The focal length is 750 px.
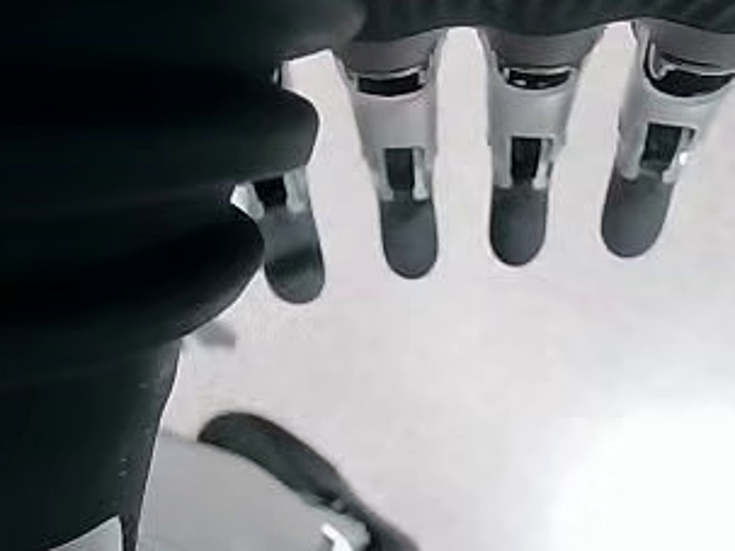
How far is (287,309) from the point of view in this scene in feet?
2.017

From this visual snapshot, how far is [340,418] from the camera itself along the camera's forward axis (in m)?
0.588

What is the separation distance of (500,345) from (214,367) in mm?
231

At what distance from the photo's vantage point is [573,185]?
0.611 metres

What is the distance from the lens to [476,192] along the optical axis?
619 millimetres

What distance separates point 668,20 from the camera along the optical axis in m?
0.084

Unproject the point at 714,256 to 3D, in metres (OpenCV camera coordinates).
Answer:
(0.284, -0.016, 0.583)

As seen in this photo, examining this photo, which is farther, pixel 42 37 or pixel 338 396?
pixel 338 396

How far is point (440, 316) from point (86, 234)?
55.3 centimetres

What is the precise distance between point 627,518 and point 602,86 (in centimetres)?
35.6

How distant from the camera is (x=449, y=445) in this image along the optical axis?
1.879 feet

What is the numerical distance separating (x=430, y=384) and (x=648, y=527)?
0.678ft

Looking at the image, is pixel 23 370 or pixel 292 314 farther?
pixel 292 314

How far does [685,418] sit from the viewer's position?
1.820 feet

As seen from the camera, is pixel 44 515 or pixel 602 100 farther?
pixel 602 100

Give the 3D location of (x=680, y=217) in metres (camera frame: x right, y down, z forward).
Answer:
(0.258, -0.047, 0.594)

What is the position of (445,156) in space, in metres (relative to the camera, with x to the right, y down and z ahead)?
(0.067, -0.095, 0.630)

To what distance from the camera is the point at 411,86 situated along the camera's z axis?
0.367 feet

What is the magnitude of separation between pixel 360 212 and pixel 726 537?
39.3 cm

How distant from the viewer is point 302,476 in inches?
21.94

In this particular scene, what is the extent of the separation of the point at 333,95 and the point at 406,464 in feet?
1.020
